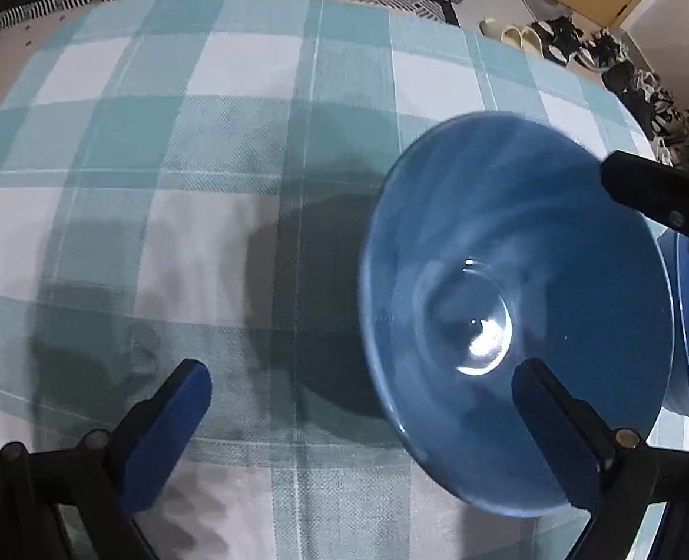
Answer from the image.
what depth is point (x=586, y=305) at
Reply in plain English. Approximately 17.0 centimeters.
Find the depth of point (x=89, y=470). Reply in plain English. 5.6 centimeters from the camera.
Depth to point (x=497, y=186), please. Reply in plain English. About 16.1 centimeters.
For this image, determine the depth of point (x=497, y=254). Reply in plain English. Somewhere near 18.8 centimeters.
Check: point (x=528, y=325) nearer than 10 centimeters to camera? No.
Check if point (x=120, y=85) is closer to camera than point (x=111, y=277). No.
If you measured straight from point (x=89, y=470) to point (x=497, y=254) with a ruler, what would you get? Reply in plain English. Straight line: 20.1 centimeters.
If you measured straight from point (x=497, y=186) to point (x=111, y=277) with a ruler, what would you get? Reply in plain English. approx 20.2 centimeters
